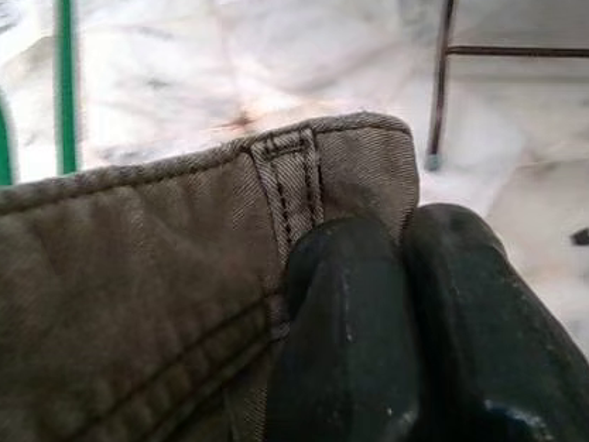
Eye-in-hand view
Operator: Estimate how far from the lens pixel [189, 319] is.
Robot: ~9.2 cm
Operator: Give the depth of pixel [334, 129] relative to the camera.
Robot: ~10.6 cm
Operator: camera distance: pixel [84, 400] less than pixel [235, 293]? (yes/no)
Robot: Yes
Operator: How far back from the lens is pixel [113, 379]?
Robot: ~7.9 cm
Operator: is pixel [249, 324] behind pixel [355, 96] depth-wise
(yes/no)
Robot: No
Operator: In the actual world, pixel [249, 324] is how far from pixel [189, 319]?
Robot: ~1.4 cm
